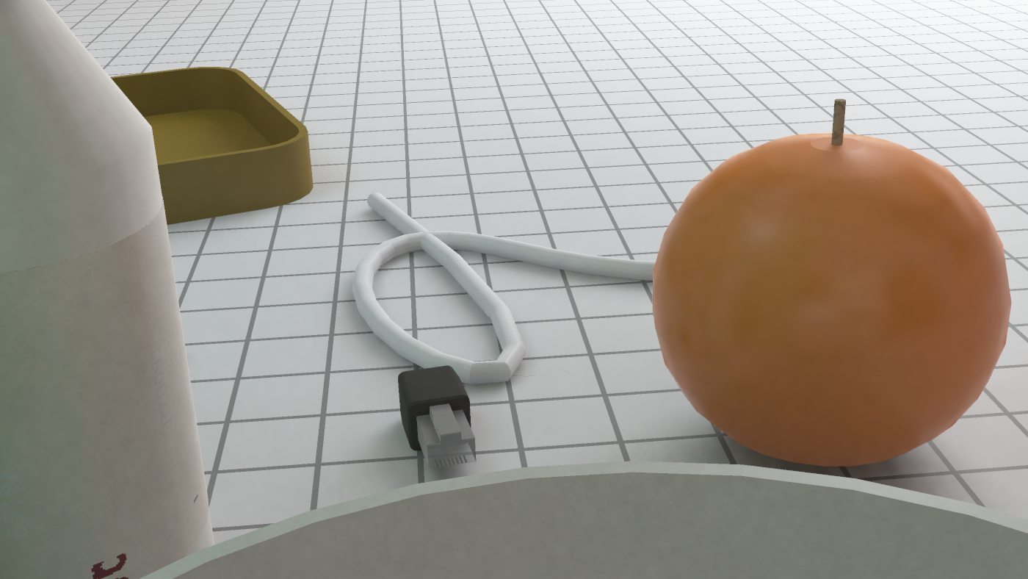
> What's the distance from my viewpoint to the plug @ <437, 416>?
Around 29.7 cm
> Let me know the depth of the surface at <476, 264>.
Around 42.1 cm
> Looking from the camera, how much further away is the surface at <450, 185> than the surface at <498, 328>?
Around 14.1 cm
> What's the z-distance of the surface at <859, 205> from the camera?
Around 25.8 cm
